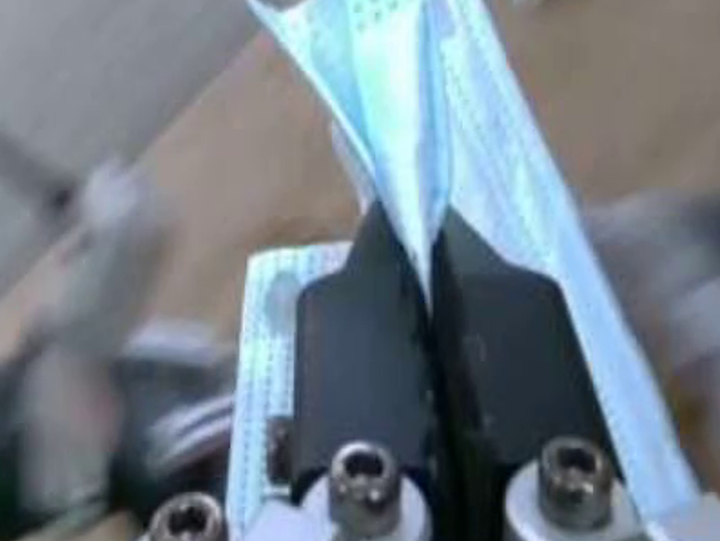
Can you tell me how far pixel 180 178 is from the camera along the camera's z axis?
1222 mm

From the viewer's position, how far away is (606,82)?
35.94 inches

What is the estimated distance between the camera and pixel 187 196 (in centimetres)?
117.8

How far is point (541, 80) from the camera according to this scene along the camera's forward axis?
3.157ft

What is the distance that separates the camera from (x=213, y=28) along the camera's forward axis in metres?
1.458

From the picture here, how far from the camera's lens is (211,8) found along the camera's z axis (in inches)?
57.13
